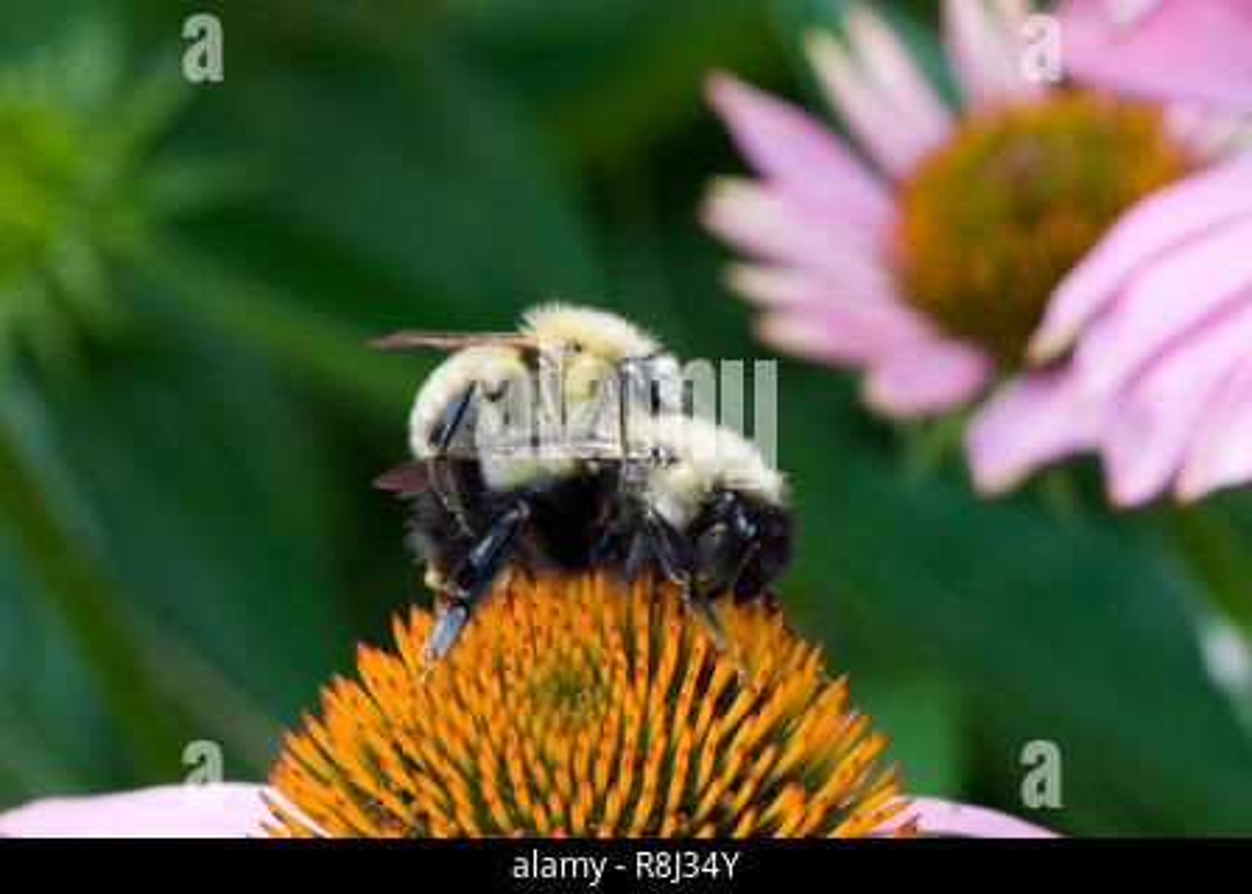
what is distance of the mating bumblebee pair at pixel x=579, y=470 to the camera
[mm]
127 millimeters

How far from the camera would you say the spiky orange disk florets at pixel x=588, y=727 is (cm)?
12.4 centimeters

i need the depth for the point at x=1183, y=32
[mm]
133 millimeters

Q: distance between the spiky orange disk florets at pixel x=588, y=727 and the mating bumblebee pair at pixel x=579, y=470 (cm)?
1.1 centimeters

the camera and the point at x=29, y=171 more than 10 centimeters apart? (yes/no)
yes

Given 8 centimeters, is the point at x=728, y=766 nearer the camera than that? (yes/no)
no

